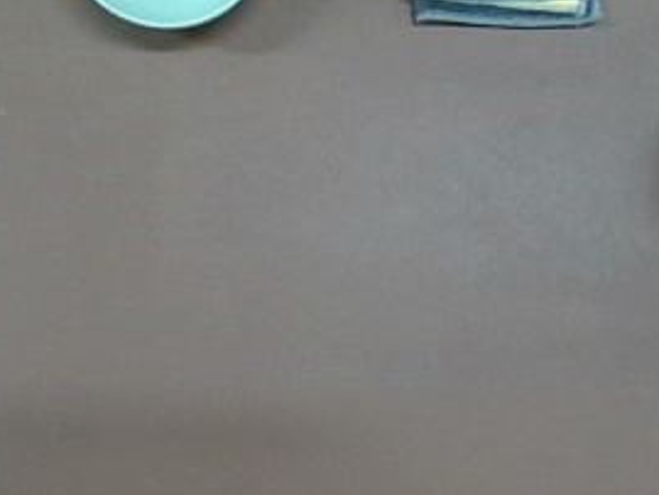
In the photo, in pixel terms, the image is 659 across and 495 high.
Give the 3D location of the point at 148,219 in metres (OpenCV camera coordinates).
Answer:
(-0.125, -0.018, 0.662)

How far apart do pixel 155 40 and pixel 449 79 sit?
201mm

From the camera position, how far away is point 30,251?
0.664m

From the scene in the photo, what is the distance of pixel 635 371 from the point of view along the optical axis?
64.9 cm

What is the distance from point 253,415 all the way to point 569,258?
0.797 ft

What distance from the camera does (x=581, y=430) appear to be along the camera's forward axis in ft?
2.126

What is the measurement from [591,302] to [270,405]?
9.14 inches

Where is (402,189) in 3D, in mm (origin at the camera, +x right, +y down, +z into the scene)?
(50, -37, 659)

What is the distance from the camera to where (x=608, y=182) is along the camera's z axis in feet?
2.149

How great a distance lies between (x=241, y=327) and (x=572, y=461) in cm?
24.8

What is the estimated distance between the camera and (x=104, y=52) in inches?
26.31

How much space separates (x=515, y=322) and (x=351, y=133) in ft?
0.561

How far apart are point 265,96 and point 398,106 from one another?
0.090 meters

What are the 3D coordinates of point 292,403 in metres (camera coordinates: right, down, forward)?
(-0.026, 0.109, 0.654)

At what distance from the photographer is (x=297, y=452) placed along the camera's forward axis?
65.3 centimetres

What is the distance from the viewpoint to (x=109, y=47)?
66.8 cm

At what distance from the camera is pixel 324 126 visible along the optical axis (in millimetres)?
662

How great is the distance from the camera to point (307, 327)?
656mm
